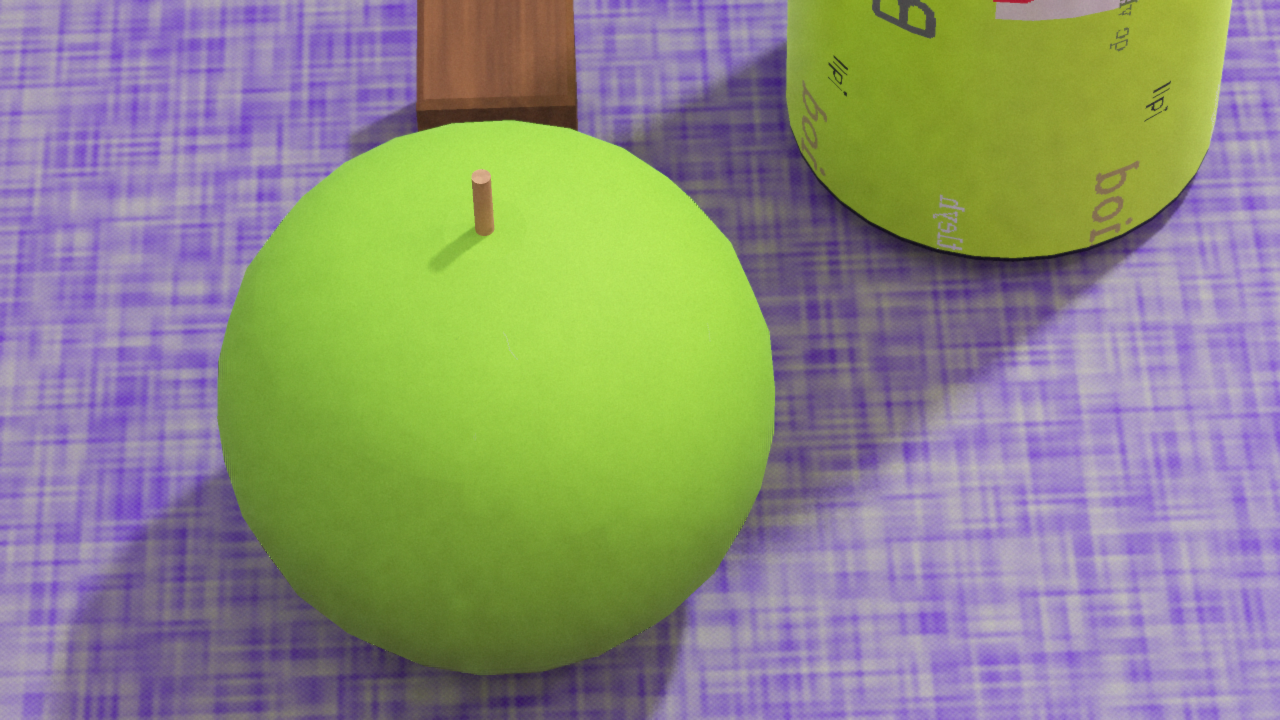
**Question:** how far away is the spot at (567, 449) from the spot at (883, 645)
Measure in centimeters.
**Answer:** 7.3

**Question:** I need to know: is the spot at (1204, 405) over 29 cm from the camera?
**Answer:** yes

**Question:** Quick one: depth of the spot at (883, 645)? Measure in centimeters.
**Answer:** 57.1

